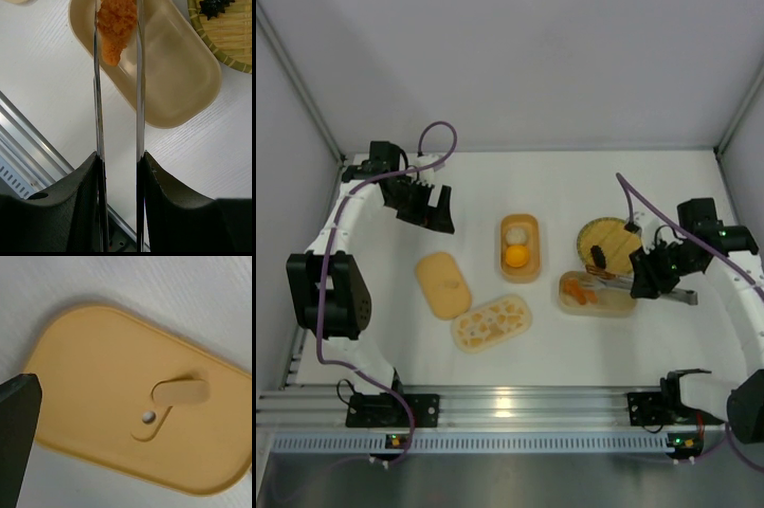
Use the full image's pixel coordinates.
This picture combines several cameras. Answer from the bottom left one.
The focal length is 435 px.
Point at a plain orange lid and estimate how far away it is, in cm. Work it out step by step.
Position in the image: (98, 384)
Opposite edges: (114, 470), (176, 336)
Apparent size = √((176 - 114)² + (470 - 336)²) = 148 px
Physical size ≈ 10.4 cm
Distance from the camera = focal length × physical size / apparent size = 435 × 10.4 / 148 = 30.6 cm
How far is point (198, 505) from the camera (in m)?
0.338
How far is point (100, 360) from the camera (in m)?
0.275
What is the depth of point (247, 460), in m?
0.336
